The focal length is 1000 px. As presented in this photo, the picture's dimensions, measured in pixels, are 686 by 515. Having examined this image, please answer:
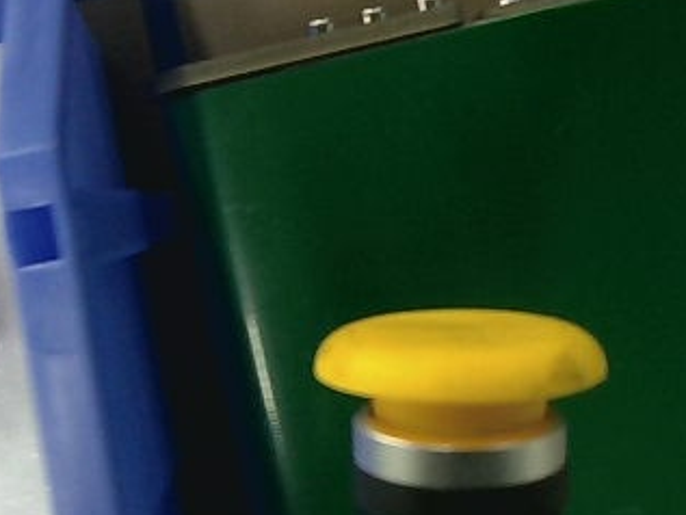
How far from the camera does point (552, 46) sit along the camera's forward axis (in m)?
0.251

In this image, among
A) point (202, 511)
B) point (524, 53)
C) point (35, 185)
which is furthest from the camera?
point (202, 511)

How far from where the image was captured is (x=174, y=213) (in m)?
0.280

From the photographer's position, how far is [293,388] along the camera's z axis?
25.2cm

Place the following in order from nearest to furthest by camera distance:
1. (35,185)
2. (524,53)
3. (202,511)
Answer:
(35,185) < (524,53) < (202,511)

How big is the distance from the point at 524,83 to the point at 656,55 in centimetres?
3.5

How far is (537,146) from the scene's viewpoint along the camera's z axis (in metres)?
0.252

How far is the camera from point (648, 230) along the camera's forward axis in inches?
9.98

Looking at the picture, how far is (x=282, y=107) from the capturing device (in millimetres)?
249

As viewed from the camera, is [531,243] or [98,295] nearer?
[98,295]

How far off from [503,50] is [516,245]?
4.9 centimetres

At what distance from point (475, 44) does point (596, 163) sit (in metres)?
0.043

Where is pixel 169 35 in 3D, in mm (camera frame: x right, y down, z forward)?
(-54, -70, 317)

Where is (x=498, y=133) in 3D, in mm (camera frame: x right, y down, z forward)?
(39, -31, 251)

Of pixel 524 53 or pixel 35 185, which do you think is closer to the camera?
pixel 35 185

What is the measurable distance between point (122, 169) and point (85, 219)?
4.67 inches

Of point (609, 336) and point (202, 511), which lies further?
point (202, 511)

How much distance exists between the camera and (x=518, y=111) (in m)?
0.251

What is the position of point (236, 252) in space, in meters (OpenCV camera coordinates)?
(-0.026, -0.001, 0.250)

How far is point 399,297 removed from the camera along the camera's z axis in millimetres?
252

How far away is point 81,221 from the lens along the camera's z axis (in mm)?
193

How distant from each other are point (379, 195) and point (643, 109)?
71 millimetres

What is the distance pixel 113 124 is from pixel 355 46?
0.097 meters
